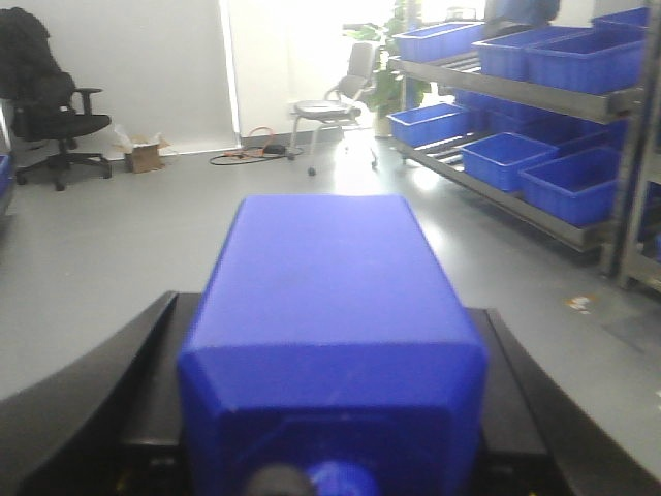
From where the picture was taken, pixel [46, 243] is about 2568 millimetres away.
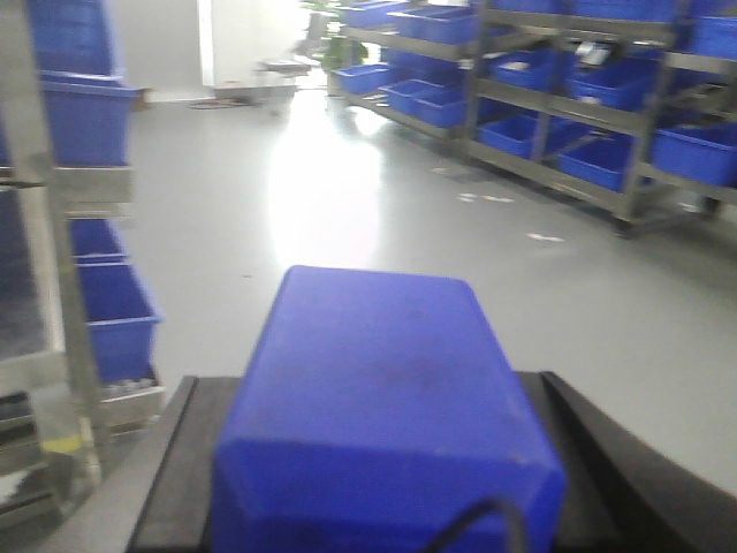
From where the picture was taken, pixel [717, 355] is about 1927 millimetres away.
